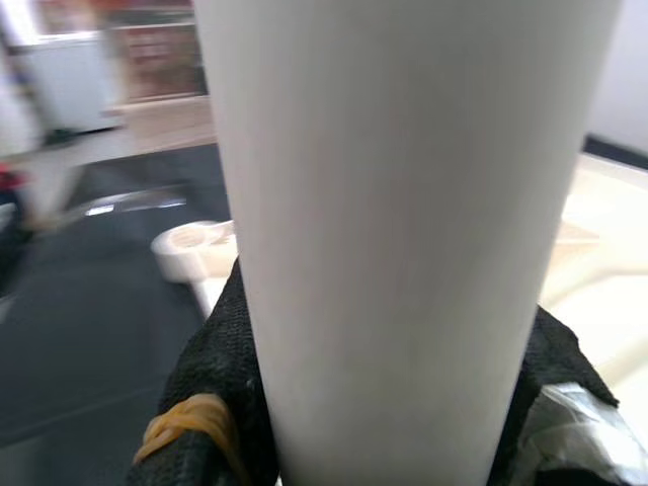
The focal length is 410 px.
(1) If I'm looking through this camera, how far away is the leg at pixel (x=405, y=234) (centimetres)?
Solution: Somewhere near 5.0 cm.
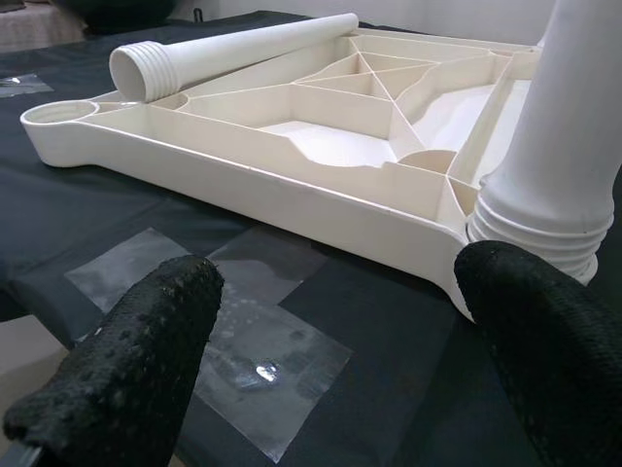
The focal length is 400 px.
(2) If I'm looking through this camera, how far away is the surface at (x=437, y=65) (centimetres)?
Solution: Somewhere near 37.4 cm.
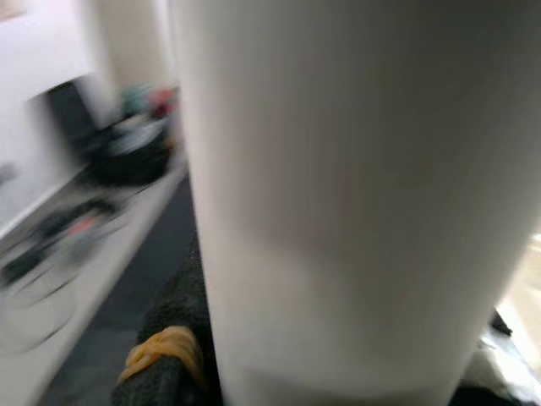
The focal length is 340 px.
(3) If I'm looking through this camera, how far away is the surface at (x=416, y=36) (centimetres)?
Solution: Somewhere near 3.8 cm.
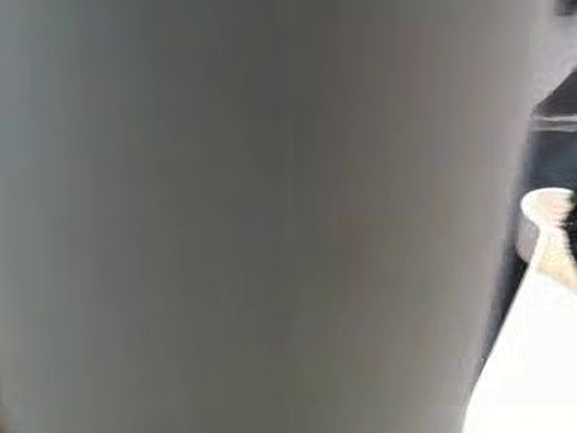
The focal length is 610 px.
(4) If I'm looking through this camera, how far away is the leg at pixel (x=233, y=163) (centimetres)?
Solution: Somewhere near 4.6 cm.
